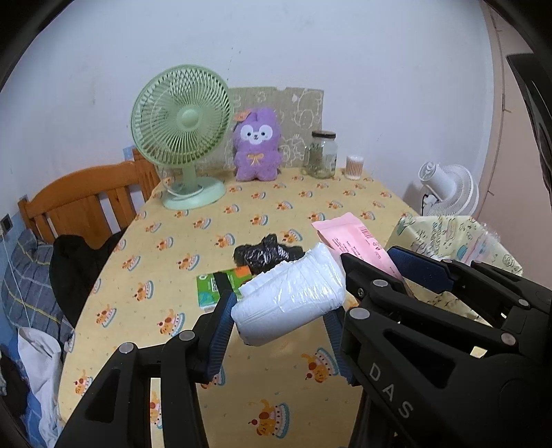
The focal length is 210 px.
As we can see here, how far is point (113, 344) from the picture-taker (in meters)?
0.185

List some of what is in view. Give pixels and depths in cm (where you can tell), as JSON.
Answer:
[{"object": "wooden chair", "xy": [86, 196]}, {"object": "white roll", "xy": [292, 298], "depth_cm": 9.7}, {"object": "desk", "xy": [166, 268], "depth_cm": 30.3}, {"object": "crumpled black bag", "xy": [266, 253], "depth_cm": 28.3}, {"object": "green pack", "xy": [212, 285], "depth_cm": 24.9}]

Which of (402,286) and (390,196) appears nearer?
(402,286)

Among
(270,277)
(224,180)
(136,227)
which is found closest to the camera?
(270,277)

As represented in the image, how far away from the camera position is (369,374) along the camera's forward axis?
0.049m

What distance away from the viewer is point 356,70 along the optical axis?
0.499m

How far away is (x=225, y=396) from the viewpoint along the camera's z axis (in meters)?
0.161

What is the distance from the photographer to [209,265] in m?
0.313

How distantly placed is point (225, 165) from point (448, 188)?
2.705 feet

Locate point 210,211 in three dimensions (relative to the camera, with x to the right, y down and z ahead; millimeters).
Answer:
(-148, -64, 448)

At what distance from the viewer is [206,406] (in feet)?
0.492

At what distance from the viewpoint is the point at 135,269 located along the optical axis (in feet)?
0.975

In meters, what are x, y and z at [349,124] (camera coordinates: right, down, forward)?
(0.244, -0.399, 0.621)

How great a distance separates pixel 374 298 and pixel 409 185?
0.946m

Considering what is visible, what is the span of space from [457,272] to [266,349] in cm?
19.3

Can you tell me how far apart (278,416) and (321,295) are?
0.148 metres

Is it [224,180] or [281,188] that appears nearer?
[281,188]

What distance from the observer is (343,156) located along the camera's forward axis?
2.265 ft
